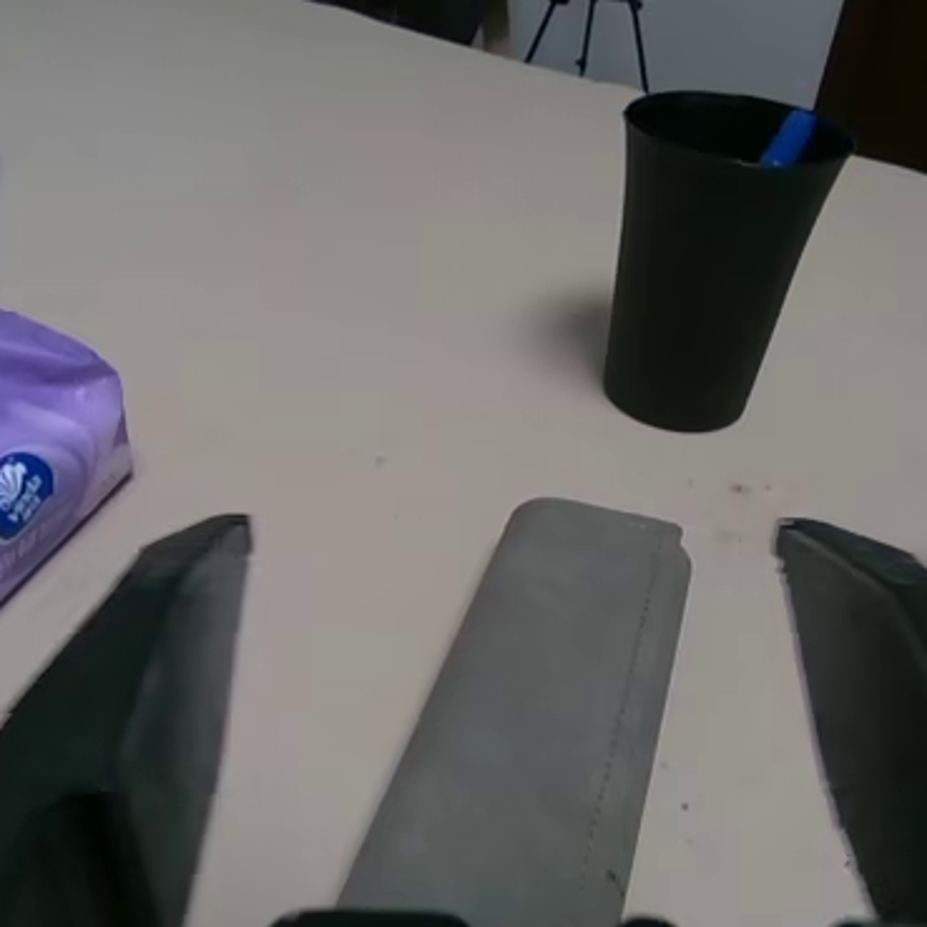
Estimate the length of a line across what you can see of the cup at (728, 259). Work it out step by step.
True span ≈ 12.9 cm
Opposite edges: (714, 428), (742, 95)
Apparent span = √((742 - 714)² + (428 - 95)²) = 334 px
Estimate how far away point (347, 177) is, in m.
0.597
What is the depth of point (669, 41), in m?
2.198
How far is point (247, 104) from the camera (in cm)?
70.7
